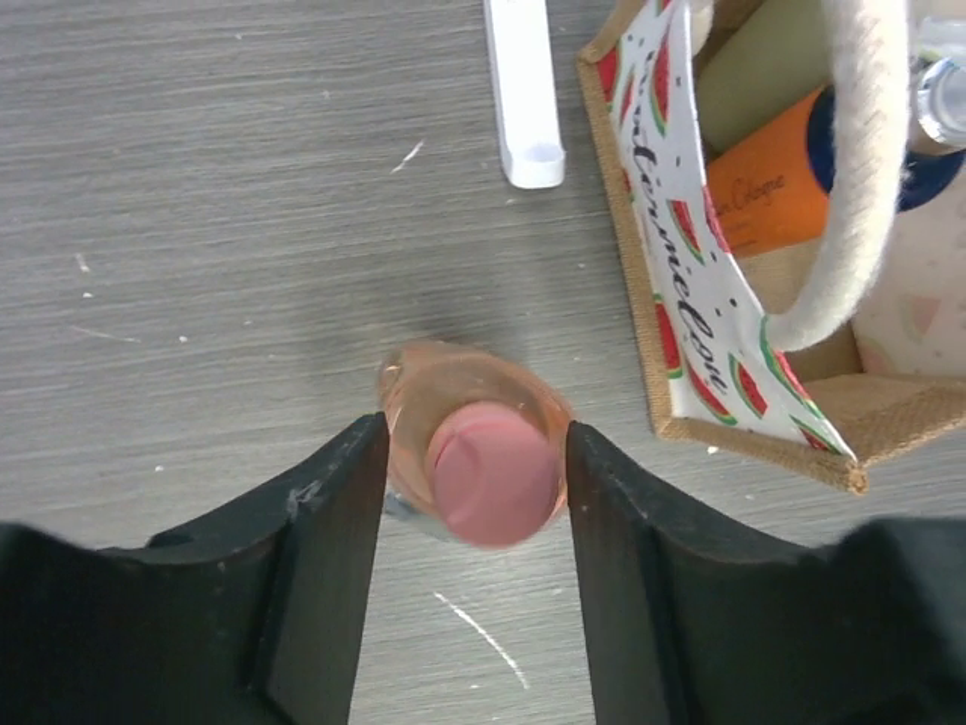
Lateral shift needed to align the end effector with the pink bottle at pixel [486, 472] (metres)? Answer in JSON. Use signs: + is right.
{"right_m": 0.003}
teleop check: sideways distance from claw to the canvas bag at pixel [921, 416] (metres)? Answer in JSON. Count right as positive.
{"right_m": 0.153}
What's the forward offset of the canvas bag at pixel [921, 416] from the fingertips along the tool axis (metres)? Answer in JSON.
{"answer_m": 0.032}
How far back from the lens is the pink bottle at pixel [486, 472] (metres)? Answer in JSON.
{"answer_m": 0.130}
